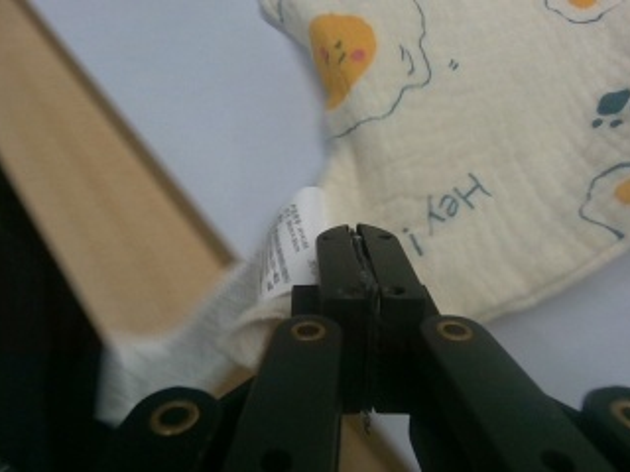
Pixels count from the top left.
**Question:** What's the z-distance of point (95,240) from the camera?
[a] 8.6cm
[b] 2.5cm
[c] 4.6cm
[d] 15.9cm
**Answer:** d

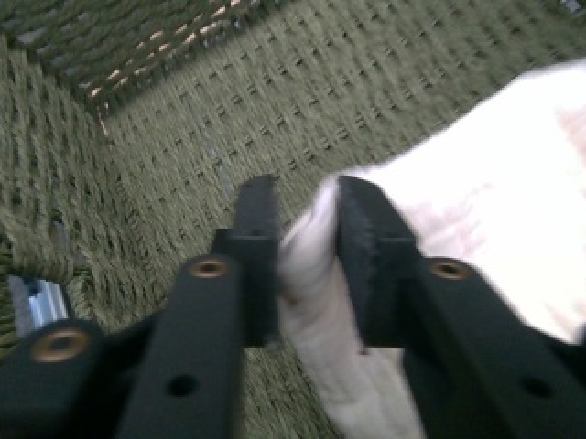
**Question:** What's the z-distance of point (440,92) from the camera?
[a] 9.9cm
[b] 86.4cm
[c] 20.4cm
[d] 42.0cm
**Answer:** c

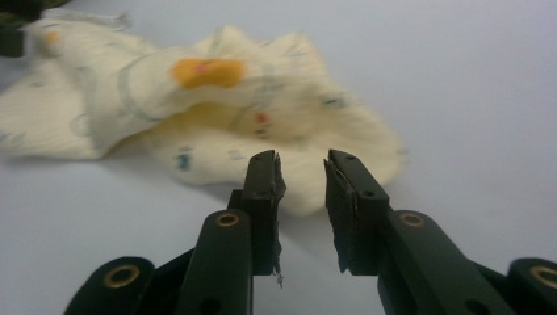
**Question:** What's the z-distance of point (199,91) from the camera?
[a] 10.1cm
[b] 4.0cm
[c] 16.1cm
[d] 6.3cm
**Answer:** c

